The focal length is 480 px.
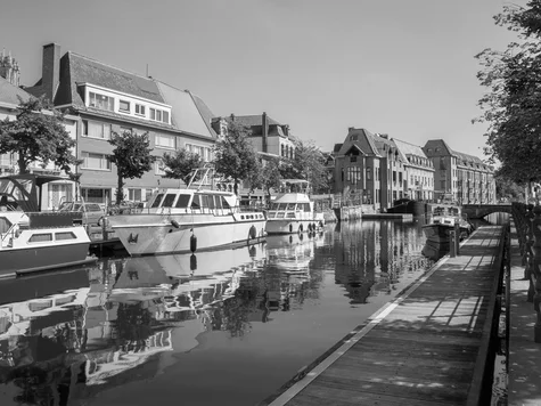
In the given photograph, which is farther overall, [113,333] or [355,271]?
[355,271]

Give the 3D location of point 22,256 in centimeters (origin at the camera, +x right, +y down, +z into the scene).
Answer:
(-1031, 220, 1930)

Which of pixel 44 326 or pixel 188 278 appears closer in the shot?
pixel 44 326

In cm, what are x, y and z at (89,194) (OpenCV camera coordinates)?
(-1550, -73, 4007)

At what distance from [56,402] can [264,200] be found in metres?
57.5

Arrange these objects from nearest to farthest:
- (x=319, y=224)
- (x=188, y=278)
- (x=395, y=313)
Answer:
(x=395, y=313) → (x=188, y=278) → (x=319, y=224)

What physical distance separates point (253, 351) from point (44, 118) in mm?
24576

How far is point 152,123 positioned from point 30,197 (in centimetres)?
2551

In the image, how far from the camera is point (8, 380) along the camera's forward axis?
26.1 ft

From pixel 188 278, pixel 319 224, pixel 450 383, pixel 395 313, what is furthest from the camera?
pixel 319 224

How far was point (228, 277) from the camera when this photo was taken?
64.4 feet

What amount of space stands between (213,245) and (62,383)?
22.2 meters

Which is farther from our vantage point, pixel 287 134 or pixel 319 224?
pixel 287 134

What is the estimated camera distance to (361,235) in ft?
149

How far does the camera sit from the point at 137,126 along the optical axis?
44.5m

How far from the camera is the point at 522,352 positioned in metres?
5.94

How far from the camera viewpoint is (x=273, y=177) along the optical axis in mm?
59334

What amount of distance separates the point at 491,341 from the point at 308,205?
38986 millimetres

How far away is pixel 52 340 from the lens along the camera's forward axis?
1032 cm

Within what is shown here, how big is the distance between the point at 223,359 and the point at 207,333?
1934 mm

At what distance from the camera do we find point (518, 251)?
19.2 m

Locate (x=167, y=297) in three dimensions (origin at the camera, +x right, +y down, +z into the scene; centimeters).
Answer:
(-337, 309, 1551)

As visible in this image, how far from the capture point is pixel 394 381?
6472 mm
